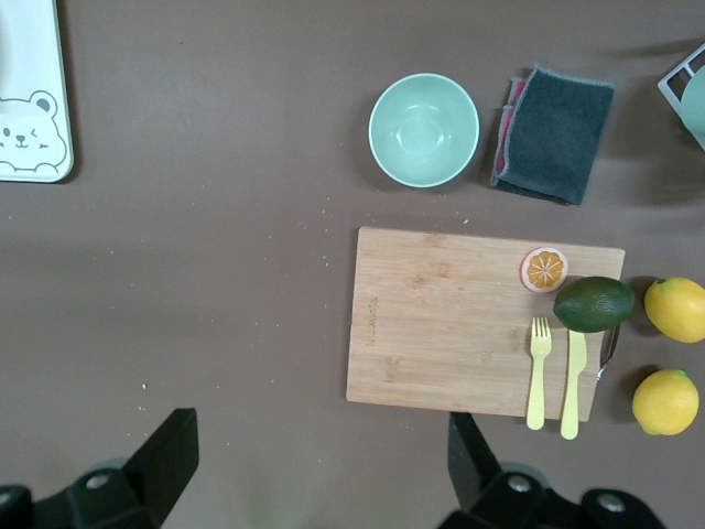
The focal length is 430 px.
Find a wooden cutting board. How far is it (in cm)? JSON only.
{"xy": [444, 309], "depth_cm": 54.5}
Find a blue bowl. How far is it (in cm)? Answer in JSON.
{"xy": [424, 123], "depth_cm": 49.8}
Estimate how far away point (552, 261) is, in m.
0.520
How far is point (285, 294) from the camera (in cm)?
56.7
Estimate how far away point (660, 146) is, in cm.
50.2
